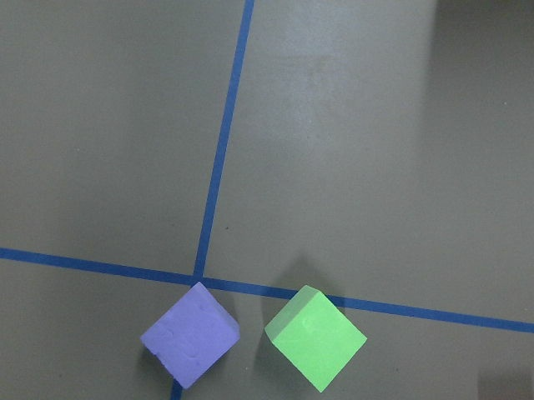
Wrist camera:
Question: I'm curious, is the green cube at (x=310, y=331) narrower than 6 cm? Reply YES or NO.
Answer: NO

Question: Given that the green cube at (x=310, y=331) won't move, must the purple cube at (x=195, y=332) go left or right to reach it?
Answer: right

